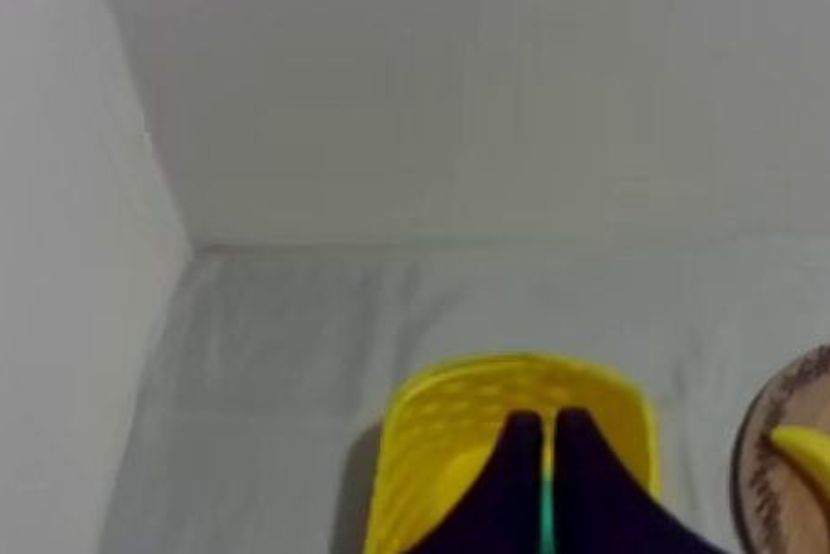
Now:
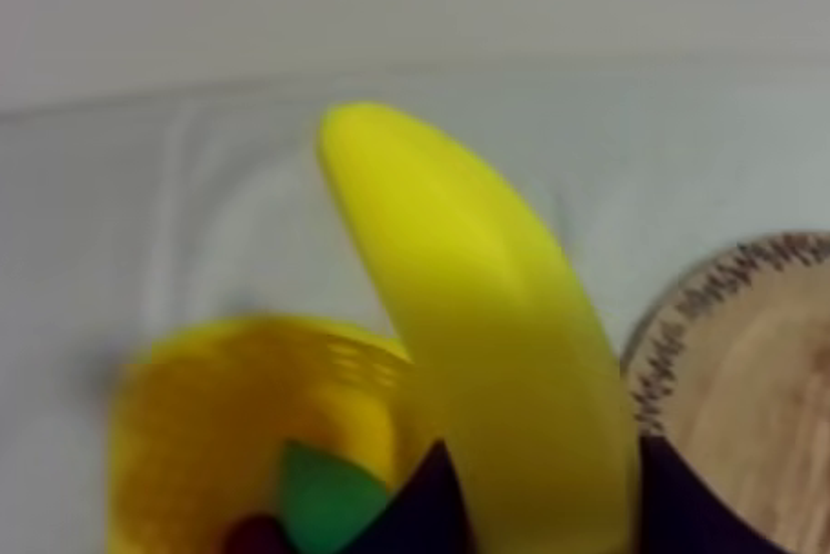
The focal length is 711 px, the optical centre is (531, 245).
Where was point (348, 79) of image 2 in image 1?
[524, 236]
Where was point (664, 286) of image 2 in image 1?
[765, 374]
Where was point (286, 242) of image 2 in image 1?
[483, 339]
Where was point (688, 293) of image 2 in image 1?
[786, 377]
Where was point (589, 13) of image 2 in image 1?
[700, 190]
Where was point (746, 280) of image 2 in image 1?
[826, 369]
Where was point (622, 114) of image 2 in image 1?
[725, 265]
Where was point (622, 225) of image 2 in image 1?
[731, 336]
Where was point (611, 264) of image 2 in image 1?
[725, 360]
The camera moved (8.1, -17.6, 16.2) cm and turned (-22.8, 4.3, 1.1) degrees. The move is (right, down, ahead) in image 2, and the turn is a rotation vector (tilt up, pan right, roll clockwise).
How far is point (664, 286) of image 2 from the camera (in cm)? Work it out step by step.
Match in image 1: (765, 374)
Lens distortion: too large to triangulate
Depth ≈ 50.9 cm
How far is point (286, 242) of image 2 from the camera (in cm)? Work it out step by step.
Match in image 1: (483, 339)
Lens distortion: too large to triangulate
Depth ≈ 49.6 cm
